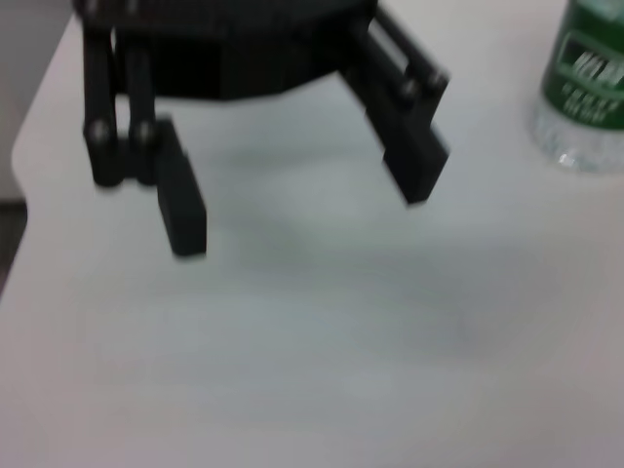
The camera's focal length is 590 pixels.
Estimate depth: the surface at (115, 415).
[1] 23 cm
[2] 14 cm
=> 1
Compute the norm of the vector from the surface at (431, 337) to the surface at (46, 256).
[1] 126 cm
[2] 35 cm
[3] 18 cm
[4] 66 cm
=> 3
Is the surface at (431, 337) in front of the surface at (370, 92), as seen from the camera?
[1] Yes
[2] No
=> 2
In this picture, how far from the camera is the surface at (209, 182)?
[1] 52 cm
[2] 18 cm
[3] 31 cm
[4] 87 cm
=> 3
